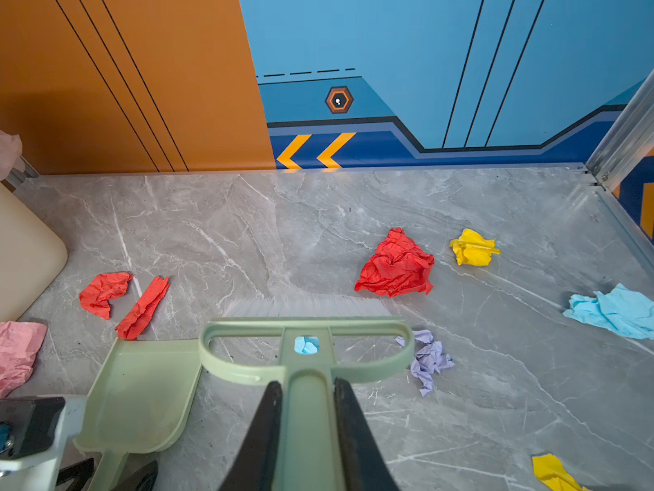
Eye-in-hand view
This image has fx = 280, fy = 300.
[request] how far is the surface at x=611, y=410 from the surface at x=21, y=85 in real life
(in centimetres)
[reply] 95.0cm
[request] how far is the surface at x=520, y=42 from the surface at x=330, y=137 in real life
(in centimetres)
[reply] 29.7cm
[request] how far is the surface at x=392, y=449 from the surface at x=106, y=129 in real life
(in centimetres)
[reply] 69.6cm
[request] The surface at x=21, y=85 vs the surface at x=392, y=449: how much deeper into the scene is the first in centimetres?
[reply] 18.4cm
